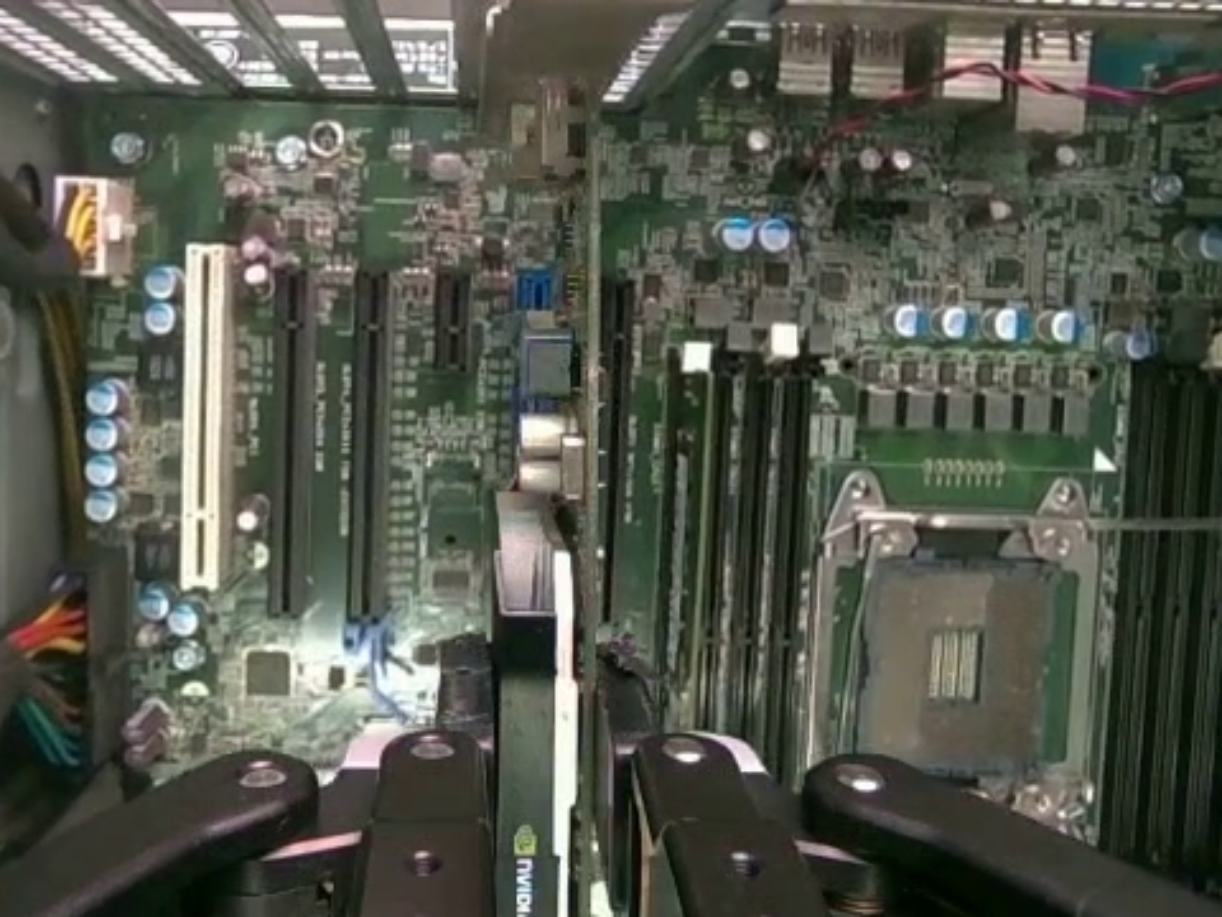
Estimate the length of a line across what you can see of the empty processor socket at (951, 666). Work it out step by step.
True size ≈ 5.1 cm
Opposite edges: (863, 661), (1052, 672)
Apparent size = √((1052 - 863)² + (672 - 661)²) = 189 px
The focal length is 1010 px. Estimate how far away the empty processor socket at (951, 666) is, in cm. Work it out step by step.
Depth = focal length × true size / apparent size = 1010 × 5.1 / 189 = 27.3 cm
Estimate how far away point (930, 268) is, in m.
0.261
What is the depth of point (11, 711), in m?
0.212
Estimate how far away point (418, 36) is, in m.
0.198
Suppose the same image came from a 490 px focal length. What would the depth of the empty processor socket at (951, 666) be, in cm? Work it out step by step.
Depth = focal length × true size / apparent size = 490 × 5.1 / 189 = 13.2 cm
